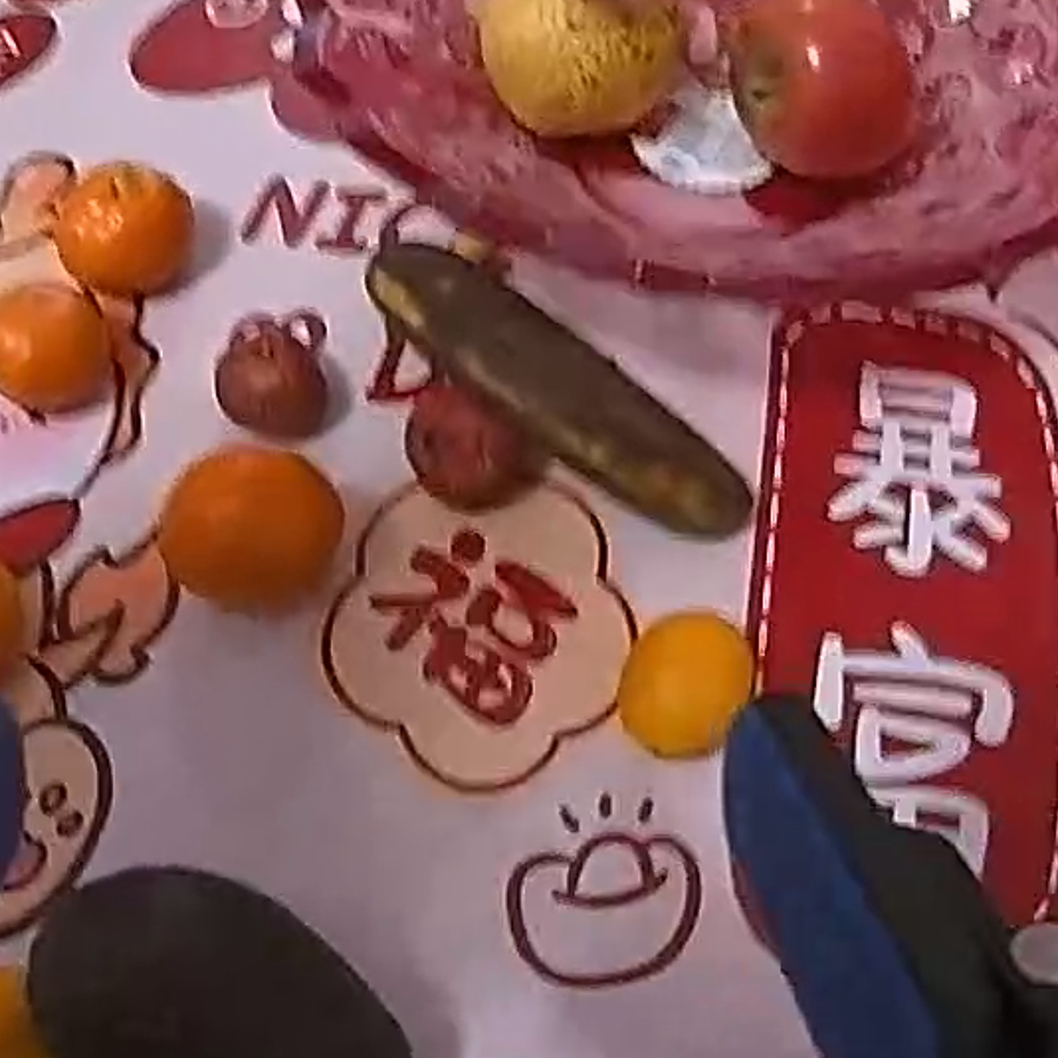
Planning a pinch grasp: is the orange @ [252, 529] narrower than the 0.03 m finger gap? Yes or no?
No.
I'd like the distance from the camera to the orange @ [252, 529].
0.286 m.
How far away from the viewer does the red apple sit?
0.346 m.
